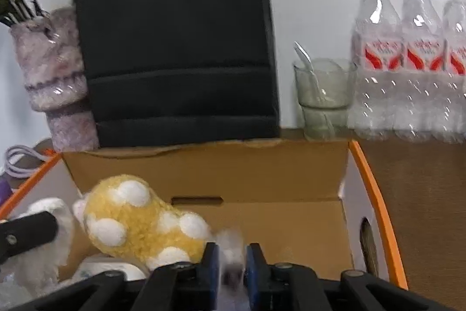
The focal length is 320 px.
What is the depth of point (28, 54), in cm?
38.4
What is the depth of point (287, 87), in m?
0.468
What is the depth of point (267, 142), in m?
0.307
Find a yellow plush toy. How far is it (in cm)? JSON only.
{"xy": [123, 216], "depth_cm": 21.1}
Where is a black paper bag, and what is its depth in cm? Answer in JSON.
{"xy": [173, 8], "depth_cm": 33.8}
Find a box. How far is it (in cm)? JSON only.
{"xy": [308, 201], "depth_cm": 33.1}
